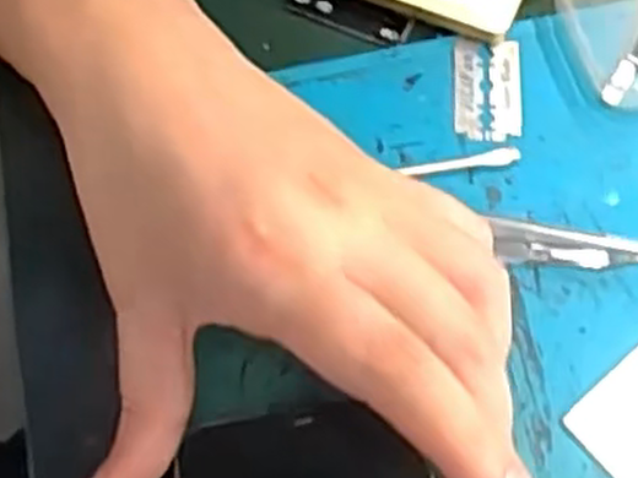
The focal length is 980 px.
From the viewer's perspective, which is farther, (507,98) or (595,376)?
(507,98)

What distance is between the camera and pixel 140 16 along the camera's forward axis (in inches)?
11.10

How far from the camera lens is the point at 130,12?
0.923 feet

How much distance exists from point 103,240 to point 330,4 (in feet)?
0.438

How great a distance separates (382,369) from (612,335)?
0.340 feet

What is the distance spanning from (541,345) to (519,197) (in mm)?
51

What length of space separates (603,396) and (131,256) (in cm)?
14.2

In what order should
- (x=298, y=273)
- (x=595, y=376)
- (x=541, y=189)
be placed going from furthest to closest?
(x=541, y=189), (x=595, y=376), (x=298, y=273)

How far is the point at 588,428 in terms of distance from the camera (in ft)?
0.928

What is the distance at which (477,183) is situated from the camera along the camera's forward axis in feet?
1.050

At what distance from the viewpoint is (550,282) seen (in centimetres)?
30.5

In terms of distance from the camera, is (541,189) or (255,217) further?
(541,189)

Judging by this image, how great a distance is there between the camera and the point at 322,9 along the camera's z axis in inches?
14.02

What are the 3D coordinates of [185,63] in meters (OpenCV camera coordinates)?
(-0.037, -0.049, 0.275)

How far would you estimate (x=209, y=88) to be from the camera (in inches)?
10.75

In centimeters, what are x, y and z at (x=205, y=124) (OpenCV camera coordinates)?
(-3.0, -3.1, 26.5)

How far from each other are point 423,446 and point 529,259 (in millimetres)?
99

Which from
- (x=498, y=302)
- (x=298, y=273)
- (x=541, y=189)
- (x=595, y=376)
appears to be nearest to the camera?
(x=298, y=273)

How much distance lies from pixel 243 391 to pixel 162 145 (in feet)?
0.268

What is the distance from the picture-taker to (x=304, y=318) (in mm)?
235

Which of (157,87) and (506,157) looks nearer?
(157,87)

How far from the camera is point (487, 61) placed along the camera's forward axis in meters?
0.340

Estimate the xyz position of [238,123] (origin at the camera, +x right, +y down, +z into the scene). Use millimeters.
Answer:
(-22, -31, 267)
